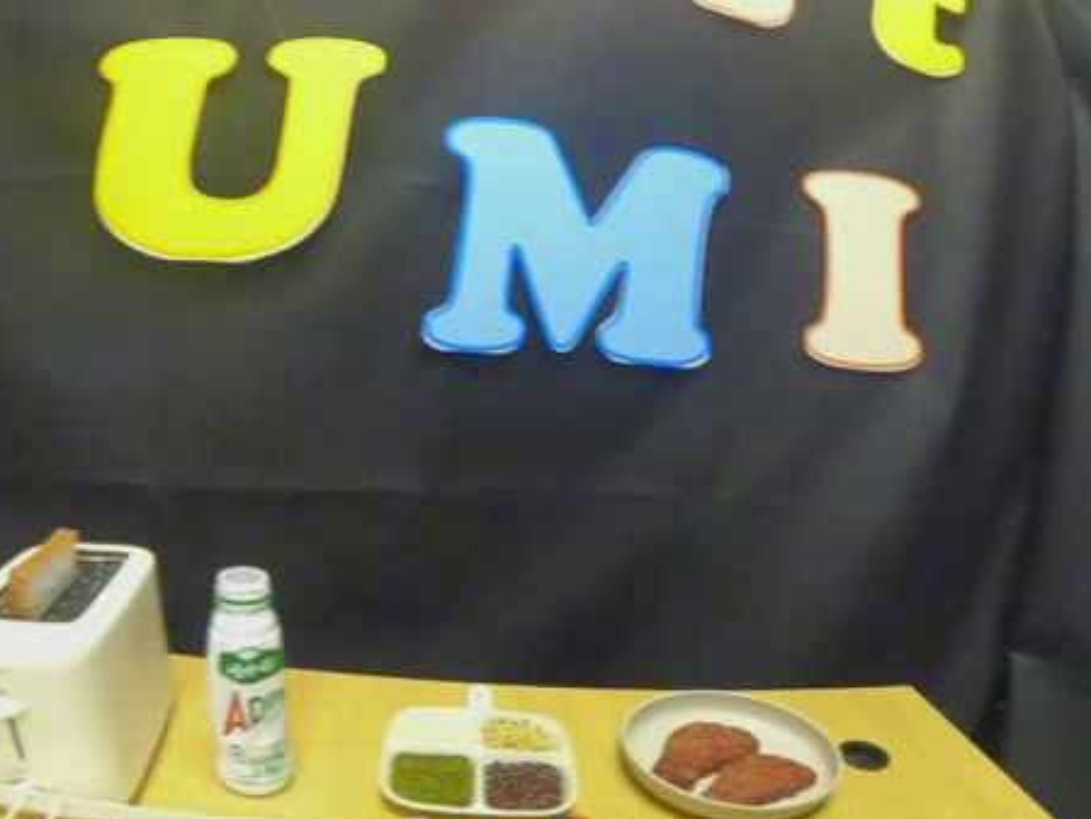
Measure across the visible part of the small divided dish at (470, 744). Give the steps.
True size ≈ 15.1 cm
Edges: (382, 752), (569, 752)
Size in pixels = 569 - 382 = 187 px
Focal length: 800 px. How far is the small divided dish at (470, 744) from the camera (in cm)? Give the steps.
Distance from the camera = focal length * true size / size in pixels = 800 * 15.1 / 187 = 64.6 cm
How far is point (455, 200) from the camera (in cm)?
80.0
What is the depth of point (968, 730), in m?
1.03
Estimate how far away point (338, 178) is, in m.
0.77
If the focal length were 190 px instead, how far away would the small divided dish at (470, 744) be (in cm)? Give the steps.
Distance from the camera = focal length * true size / size in pixels = 190 * 15.1 / 187 = 15.3 cm
